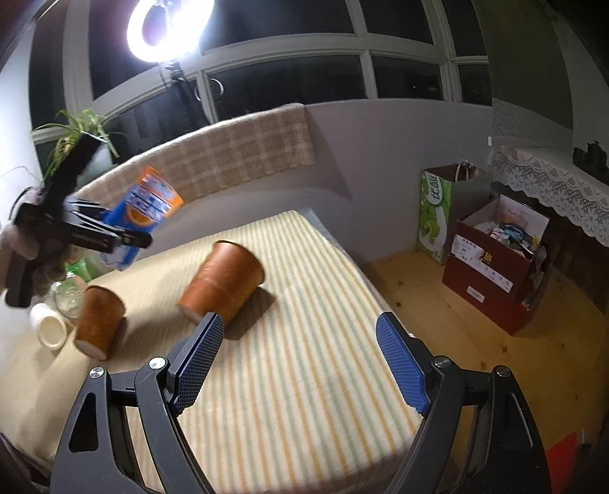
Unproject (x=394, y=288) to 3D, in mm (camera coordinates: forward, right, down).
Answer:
(555, 239, 93)

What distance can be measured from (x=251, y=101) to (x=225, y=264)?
3.640 ft

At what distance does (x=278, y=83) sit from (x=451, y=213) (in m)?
1.044

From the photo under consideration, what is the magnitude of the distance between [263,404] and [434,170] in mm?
655

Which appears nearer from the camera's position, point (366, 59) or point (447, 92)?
point (366, 59)

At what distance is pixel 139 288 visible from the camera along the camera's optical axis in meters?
0.323

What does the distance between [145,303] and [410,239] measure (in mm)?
680

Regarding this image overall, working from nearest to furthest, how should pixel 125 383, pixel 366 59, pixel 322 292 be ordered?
pixel 125 383 → pixel 322 292 → pixel 366 59

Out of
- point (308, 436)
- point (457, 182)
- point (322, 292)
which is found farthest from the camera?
point (457, 182)

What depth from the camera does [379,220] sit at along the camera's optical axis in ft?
1.920

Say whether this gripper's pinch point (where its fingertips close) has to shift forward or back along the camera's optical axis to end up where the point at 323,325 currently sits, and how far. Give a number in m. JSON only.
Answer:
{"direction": "forward", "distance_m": 0.087}

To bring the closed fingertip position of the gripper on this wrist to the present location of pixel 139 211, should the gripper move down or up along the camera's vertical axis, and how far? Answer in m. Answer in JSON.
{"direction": "up", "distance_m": 0.084}

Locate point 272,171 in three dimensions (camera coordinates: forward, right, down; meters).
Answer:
(0.441, -0.054, -0.159)

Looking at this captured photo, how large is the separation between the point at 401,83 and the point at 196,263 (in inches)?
59.74

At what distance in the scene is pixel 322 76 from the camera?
1.004 m

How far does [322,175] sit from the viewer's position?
1.578ft

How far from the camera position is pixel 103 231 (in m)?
0.169

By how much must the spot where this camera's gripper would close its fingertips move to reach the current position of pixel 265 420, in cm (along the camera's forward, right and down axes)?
(1.7, -2.7, 9.3)

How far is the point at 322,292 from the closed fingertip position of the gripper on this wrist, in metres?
0.126

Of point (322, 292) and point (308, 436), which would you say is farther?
point (322, 292)

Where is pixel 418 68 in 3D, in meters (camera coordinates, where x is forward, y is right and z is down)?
(1.023, 0.778, -1.204)

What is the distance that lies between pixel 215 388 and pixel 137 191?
0.750 ft

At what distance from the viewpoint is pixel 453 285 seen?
48.6 centimetres

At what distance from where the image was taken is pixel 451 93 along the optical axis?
43.79 inches

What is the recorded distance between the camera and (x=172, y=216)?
43.1 centimetres

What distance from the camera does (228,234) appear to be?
41.6cm

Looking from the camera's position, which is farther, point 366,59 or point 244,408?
point 366,59
